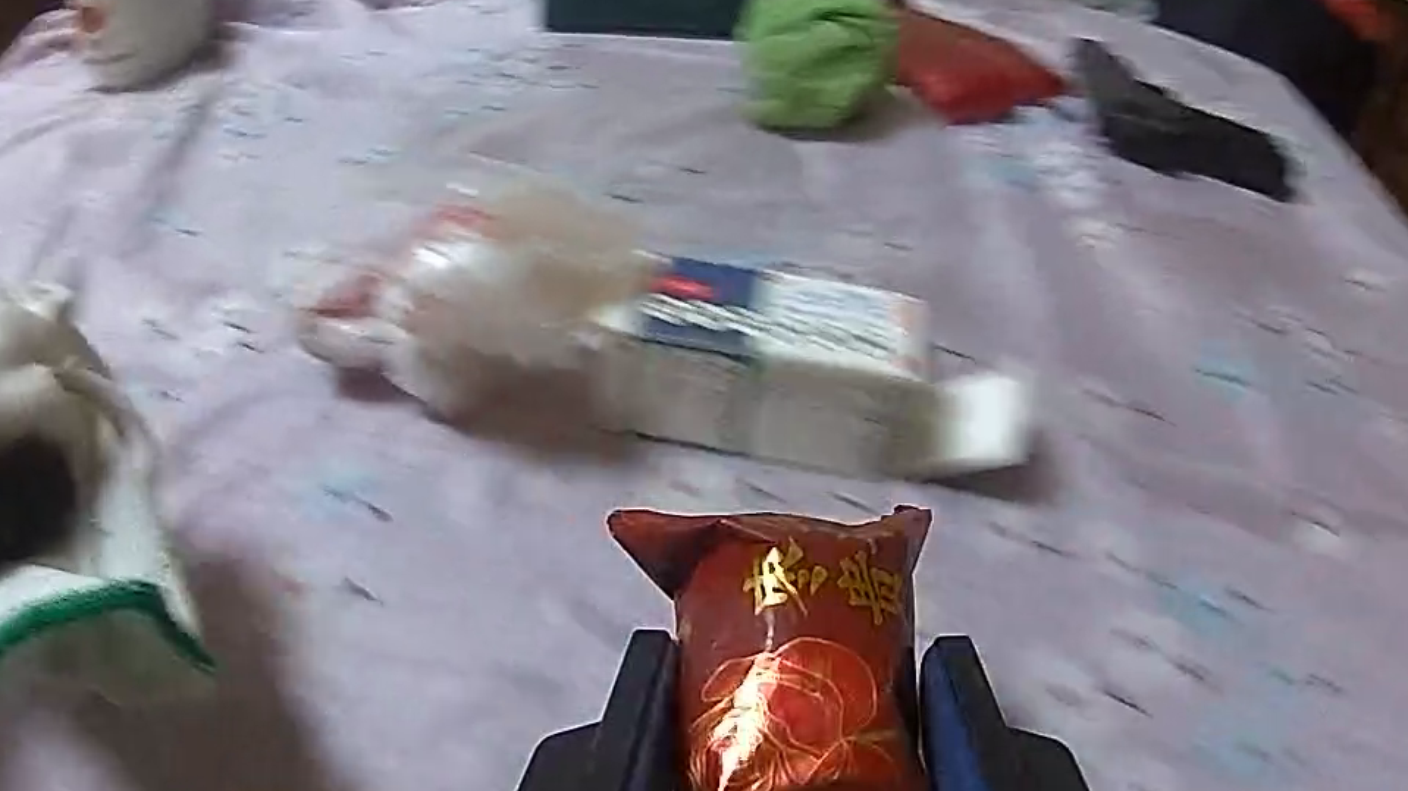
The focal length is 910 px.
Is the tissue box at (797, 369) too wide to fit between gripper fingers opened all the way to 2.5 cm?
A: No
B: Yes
B

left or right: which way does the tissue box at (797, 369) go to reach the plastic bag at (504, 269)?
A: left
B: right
A

